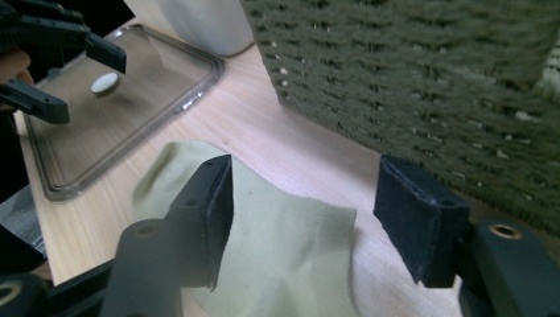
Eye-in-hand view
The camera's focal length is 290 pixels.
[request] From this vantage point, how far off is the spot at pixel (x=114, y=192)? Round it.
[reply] Roughly 23 cm.
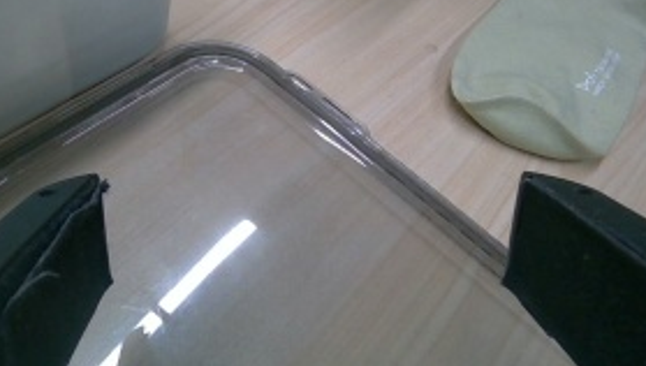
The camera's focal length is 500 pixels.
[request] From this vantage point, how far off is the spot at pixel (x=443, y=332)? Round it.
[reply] Roughly 16 cm.
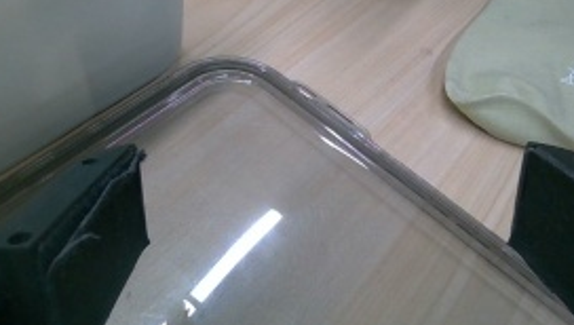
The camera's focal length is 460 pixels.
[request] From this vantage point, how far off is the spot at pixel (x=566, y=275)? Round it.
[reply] Roughly 8 cm.
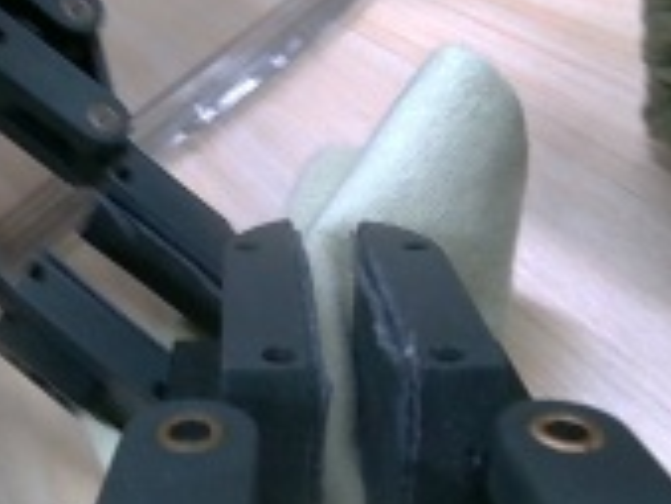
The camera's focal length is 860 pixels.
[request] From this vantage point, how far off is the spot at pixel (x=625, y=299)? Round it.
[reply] Roughly 16 cm.
